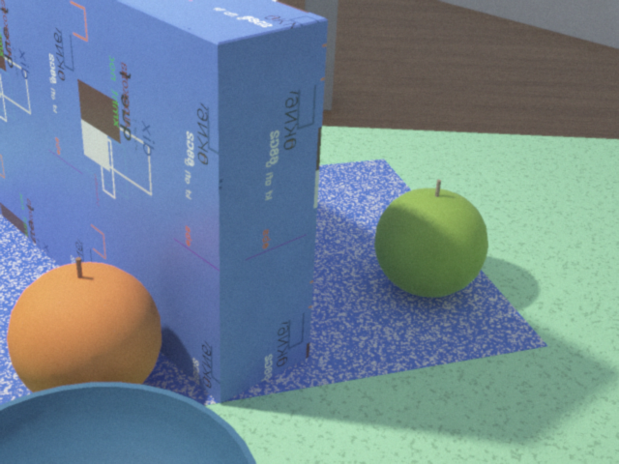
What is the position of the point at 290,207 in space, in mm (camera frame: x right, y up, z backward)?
(-9, 12, -411)

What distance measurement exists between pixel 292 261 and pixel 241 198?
0.055 meters

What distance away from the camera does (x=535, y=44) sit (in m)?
3.677

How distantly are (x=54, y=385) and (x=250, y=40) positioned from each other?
0.176 meters

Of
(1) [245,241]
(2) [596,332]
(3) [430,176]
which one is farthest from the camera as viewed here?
(3) [430,176]

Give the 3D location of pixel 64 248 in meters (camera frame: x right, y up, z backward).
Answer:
(-0.146, -0.010, -0.523)

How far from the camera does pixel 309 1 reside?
2767mm

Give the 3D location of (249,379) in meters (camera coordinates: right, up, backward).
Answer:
(-0.030, -0.074, -0.442)

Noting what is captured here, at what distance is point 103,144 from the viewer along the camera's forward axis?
443 mm

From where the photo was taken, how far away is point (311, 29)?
1.226 ft

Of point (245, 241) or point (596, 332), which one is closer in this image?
point (245, 241)

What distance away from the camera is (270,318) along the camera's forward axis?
0.434 m

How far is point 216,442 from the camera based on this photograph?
1.224ft

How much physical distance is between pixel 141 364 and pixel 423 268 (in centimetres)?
16.9

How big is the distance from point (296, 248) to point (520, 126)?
2611 millimetres

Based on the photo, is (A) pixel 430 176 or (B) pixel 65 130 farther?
(A) pixel 430 176

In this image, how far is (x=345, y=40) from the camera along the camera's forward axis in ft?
11.874

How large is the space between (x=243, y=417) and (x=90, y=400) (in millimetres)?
77

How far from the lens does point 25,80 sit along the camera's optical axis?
0.490 metres

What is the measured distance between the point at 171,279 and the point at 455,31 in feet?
11.620

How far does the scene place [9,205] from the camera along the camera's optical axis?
0.570 m

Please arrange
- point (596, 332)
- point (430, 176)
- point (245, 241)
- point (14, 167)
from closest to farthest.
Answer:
1. point (245, 241)
2. point (596, 332)
3. point (14, 167)
4. point (430, 176)

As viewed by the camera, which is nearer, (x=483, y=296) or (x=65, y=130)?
(x=65, y=130)
